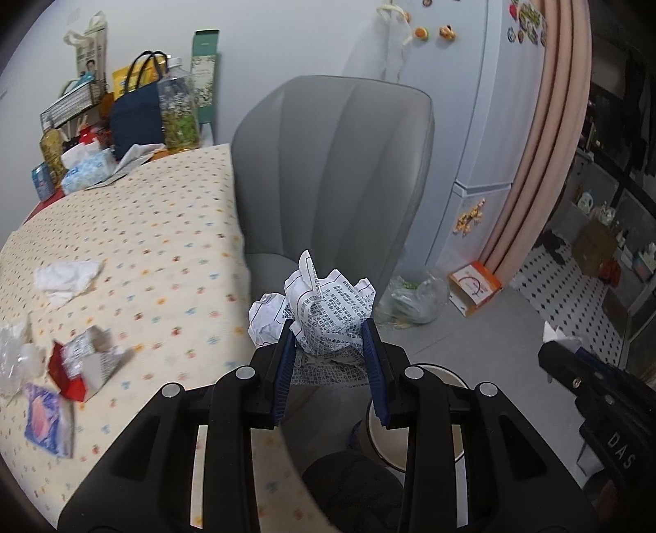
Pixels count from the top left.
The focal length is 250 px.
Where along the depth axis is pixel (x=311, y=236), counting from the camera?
about 59.7 cm
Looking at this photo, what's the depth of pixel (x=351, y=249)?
about 47.8 cm
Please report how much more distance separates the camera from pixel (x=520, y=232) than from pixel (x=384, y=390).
about 86.9 cm
